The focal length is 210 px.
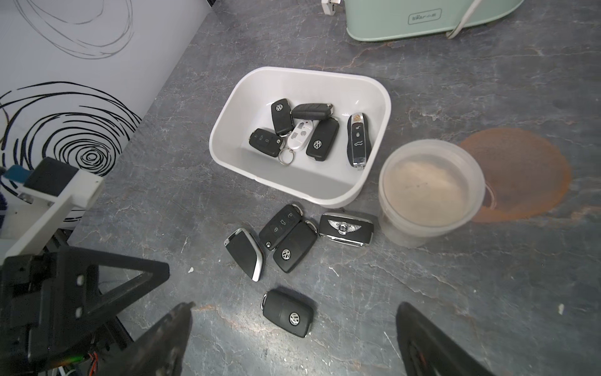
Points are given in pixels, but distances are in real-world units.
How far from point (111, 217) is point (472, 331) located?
0.638m

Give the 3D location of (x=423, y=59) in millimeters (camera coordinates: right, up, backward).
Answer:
(193, 178, -312)

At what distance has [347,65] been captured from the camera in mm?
360

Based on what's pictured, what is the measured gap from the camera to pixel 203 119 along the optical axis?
0.456m

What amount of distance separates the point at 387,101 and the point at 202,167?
0.338m

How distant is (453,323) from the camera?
21.3 cm

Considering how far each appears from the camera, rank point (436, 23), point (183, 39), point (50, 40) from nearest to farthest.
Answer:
point (436, 23) → point (50, 40) → point (183, 39)

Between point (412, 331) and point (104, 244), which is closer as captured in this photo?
point (412, 331)

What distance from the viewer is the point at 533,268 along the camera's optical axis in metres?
0.204

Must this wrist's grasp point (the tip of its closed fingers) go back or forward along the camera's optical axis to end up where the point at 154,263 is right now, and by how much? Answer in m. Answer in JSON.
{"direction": "forward", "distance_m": 0.100}

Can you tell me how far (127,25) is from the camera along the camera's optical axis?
1.716 feet

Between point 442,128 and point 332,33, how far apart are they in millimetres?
264

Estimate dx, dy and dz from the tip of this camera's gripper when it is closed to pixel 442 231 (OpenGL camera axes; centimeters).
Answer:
(10.0, 2.3, -4.7)

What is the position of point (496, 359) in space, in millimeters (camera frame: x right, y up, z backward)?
(188, -149, -195)

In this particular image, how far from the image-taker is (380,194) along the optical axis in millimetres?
161

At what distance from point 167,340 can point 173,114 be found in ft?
1.760

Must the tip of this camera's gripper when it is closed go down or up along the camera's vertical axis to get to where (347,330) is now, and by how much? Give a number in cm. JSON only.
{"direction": "down", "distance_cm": 10.4}

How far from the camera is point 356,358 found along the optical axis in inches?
9.16

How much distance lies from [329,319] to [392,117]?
265 millimetres

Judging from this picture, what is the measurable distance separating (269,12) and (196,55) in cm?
21.4

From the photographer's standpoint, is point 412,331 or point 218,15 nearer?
point 412,331

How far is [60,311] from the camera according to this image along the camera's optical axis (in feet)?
0.473

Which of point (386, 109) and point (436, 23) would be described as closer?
point (386, 109)

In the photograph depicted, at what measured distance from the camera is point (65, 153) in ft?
1.658

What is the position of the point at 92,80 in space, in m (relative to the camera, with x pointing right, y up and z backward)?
(-0.486, 0.239, -0.506)

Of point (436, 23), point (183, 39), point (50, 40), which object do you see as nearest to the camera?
point (436, 23)

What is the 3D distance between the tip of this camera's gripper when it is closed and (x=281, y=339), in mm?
214
